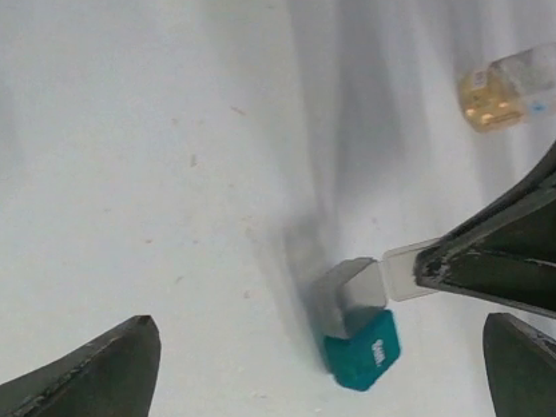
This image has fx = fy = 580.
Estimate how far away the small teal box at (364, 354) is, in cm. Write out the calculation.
Physical size ≈ 3.9 cm
Opposite edges: (330, 371), (398, 339)
Size in the image = √((398 - 330)² + (371 - 339)²) = 75 px
Distance from the camera = focal length · physical size / size in the image = 580 · 3.9 / 75 = 30.2 cm
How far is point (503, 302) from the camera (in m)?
0.266
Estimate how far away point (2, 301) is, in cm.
18.1
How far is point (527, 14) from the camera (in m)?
0.559
